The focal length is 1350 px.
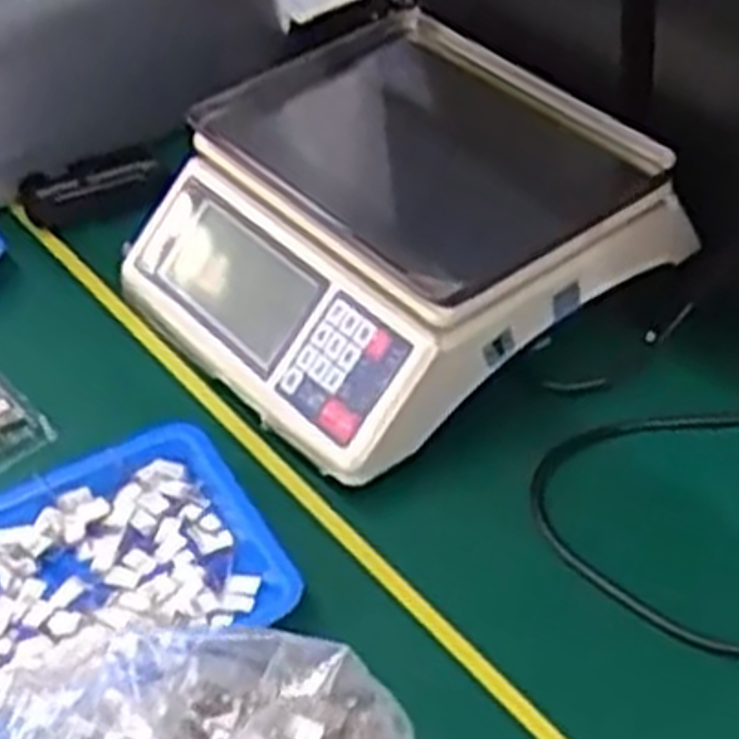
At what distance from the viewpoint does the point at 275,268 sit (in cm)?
91.3

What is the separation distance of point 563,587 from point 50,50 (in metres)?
0.61

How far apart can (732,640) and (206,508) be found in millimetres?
320

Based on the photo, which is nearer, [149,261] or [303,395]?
[303,395]

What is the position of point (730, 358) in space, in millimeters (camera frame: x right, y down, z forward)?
(242, -7, 896)

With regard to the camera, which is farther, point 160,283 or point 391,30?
point 391,30

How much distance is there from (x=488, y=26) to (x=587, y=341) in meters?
0.26

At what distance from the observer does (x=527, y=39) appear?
967 mm

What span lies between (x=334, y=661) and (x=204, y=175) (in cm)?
45.3

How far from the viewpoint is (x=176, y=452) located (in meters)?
0.84

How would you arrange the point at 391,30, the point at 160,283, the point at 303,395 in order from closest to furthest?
the point at 303,395 → the point at 160,283 → the point at 391,30

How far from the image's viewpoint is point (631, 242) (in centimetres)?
85.8

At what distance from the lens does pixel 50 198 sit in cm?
108.3

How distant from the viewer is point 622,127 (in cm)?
88.4

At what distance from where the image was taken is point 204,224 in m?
0.96

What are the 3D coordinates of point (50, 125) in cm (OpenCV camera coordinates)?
(-24.9, -19.0, 109.0)

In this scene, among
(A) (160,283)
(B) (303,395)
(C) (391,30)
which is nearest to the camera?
(B) (303,395)

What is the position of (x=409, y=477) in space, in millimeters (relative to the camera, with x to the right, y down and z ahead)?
(25, 66, 822)

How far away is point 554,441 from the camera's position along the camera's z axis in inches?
33.11

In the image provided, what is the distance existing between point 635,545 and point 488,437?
121mm

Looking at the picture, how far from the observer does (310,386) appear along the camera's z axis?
0.84m

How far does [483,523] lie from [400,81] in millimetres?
370

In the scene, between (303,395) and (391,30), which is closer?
(303,395)
